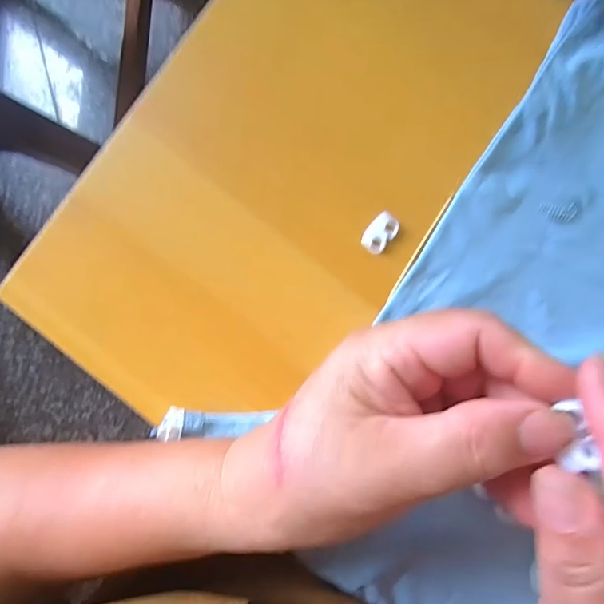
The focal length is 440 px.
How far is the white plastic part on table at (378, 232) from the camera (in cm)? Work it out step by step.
Opposite edges: (394, 216), (366, 250)
Real span ≈ 2.2 cm
Apparent span = sqrt((394 - 366)^2 + (250 - 216)^2) = 44 px
Depth = focal length * real span / apparent span = 440 * 2.2 / 44 = 22.0 cm
